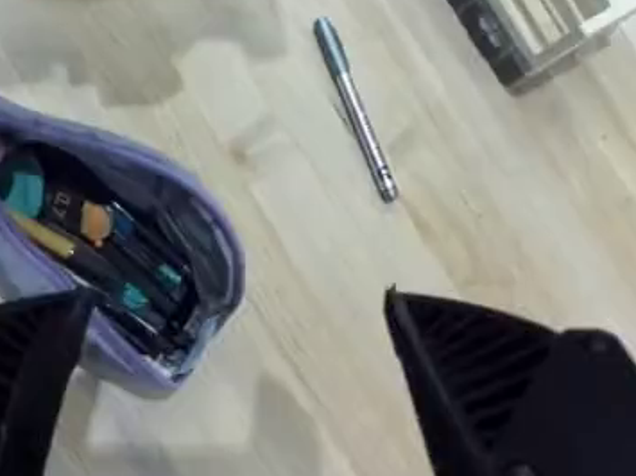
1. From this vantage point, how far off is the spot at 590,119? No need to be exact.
57 centimetres
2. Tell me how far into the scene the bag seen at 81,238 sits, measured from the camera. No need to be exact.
36 centimetres
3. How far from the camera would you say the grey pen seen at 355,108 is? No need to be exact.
48 centimetres
